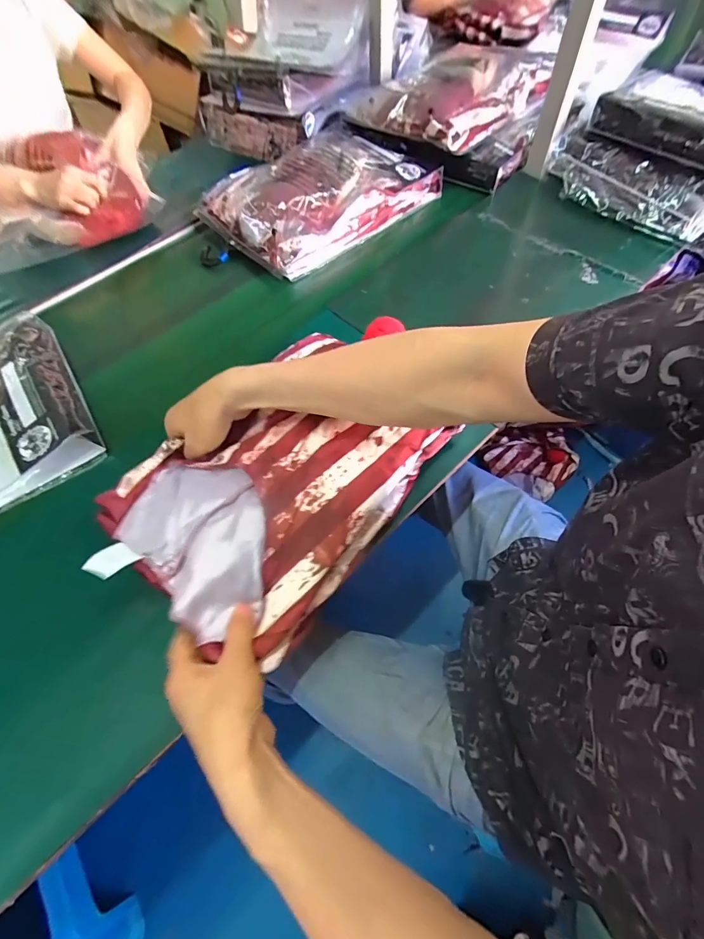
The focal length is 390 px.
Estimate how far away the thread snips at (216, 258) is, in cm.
74.9
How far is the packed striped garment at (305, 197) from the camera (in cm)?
79.5
